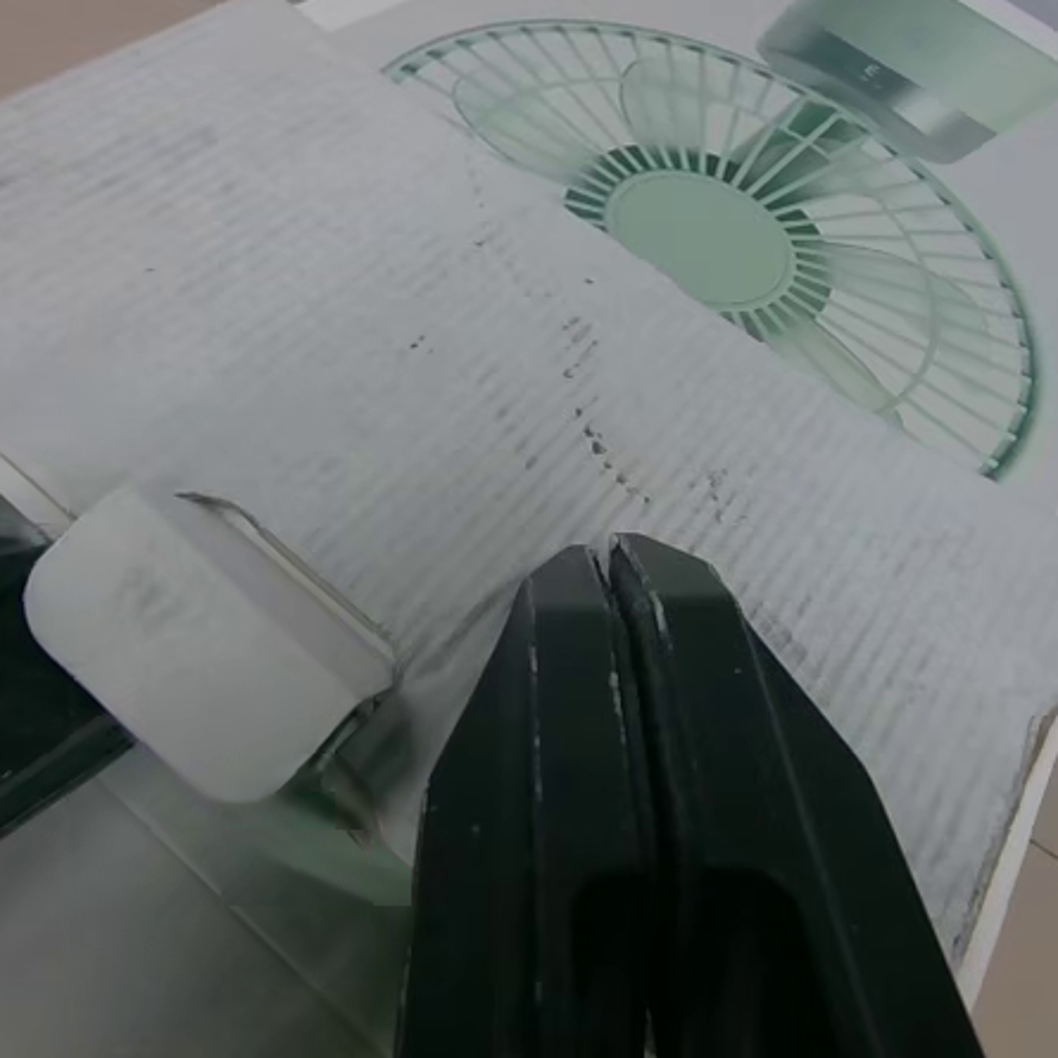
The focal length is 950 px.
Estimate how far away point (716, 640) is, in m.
0.08
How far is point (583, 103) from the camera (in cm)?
15.9
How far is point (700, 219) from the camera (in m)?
0.15
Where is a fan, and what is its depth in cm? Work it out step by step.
Pixel: (723, 172)
Endpoints: (516, 23), (1032, 388)
Size in pixels = sqrt((1032 - 516)^2 + (388 - 23)^2) = 632 px
Physical size: about 10.6 cm
Depth = focal length * physical size / size in pixels = 950 * 10.6 / 632 = 15.9 cm
